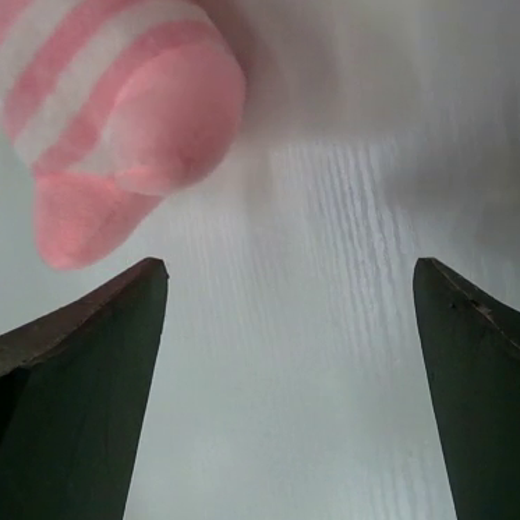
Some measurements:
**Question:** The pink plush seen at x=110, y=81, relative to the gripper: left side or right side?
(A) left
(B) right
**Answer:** (A)

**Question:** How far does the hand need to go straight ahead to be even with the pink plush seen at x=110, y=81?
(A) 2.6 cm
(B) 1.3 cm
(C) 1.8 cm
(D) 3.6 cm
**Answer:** (D)

